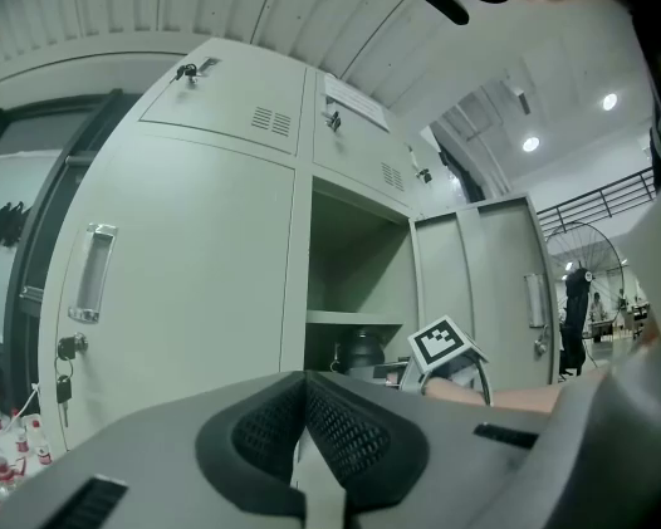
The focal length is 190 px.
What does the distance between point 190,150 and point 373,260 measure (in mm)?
483

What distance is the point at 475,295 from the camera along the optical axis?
0.315 m

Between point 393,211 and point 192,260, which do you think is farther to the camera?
point 393,211

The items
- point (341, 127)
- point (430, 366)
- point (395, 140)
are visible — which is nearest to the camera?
point (430, 366)

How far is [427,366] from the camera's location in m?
0.200

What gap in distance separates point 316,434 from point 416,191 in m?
0.559

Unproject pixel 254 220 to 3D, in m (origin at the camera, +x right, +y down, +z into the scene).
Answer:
(-0.096, -0.058, 0.230)

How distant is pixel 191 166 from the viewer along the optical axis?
0.655 ft

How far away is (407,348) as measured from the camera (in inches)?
15.20

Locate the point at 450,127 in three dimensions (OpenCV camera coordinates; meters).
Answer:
(2.850, -3.189, 3.641)

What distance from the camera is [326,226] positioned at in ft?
1.713

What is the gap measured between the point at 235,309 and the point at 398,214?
0.377 m

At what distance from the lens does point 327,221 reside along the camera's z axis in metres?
0.493

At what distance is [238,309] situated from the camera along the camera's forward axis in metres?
0.192

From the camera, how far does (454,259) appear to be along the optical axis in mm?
361

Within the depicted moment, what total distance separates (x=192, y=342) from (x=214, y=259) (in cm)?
9.5

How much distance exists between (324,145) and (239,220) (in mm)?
242

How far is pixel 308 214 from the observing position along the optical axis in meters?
0.278

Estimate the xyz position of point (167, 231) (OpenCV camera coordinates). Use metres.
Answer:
(-0.182, -0.041, 0.169)

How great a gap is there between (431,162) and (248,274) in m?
0.761

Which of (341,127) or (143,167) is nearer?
(143,167)

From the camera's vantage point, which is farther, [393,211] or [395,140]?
[395,140]

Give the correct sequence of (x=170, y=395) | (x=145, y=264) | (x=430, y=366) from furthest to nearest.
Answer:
(x=430, y=366)
(x=145, y=264)
(x=170, y=395)
